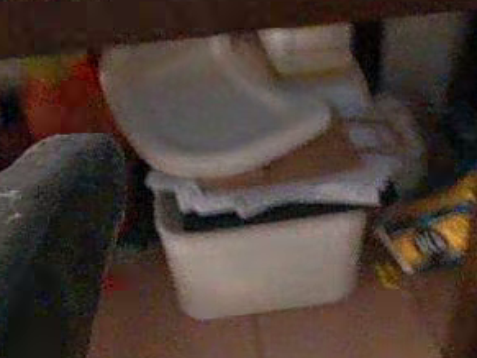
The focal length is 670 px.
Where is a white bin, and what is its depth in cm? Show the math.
Position in the image: (258, 268)
Opposite edges: (168, 255), (356, 270)
Apparent size = √((356 − 168)² + (270 − 255)²) = 189 px
True size ≈ 29.0 cm
Distance from the camera = focal length × true size ÷ apparent size = 670 × 29.0 ÷ 189 = 102.8 cm
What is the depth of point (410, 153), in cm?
104.0
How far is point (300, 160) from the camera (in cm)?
100.9
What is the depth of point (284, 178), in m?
0.98
